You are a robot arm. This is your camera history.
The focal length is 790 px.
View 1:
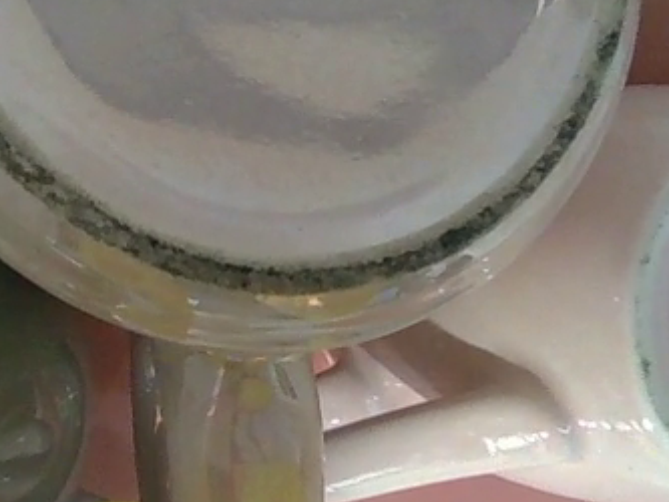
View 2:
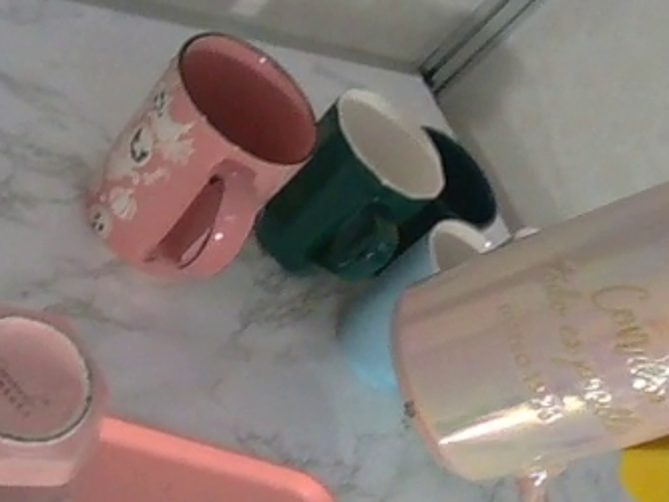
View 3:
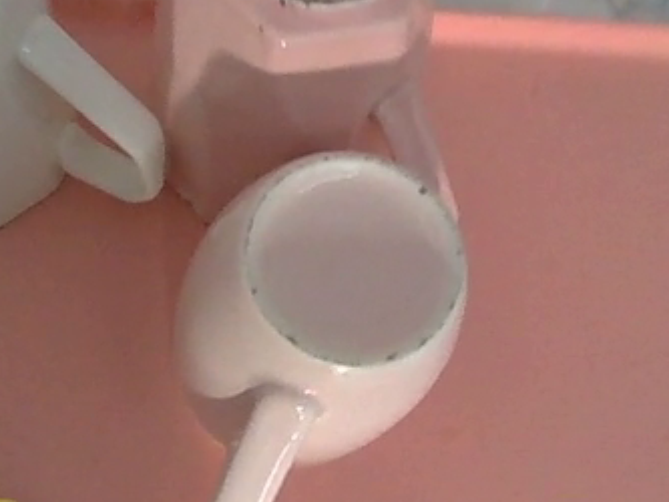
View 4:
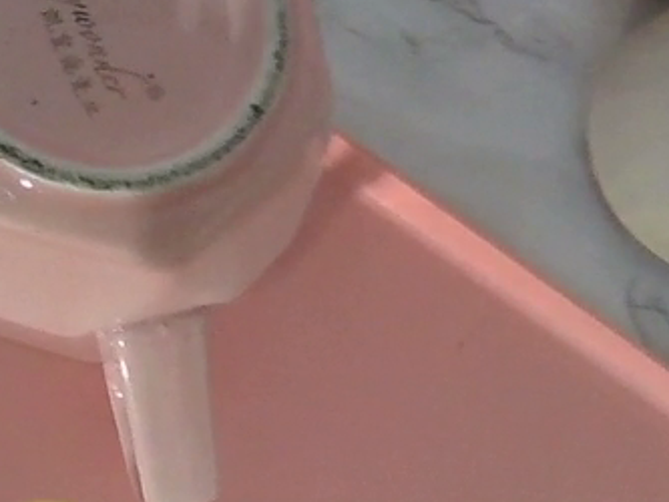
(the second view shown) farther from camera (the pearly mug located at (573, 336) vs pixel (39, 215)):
pixel (39, 215)
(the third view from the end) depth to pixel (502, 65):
0.88 m
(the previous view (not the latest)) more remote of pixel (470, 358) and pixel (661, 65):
pixel (661, 65)
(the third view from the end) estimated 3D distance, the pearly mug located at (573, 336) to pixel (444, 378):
0.05 m
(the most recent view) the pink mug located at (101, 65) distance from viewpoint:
0.10 m
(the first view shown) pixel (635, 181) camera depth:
0.11 m
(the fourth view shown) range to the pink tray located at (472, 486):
0.23 m
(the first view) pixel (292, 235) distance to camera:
0.07 m
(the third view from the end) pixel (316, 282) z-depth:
0.55 m
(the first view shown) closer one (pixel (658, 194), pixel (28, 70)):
pixel (28, 70)
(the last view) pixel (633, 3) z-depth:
0.27 m
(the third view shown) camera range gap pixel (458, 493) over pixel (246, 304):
0.10 m
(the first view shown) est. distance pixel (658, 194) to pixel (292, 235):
0.05 m
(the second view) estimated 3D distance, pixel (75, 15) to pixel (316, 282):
0.25 m
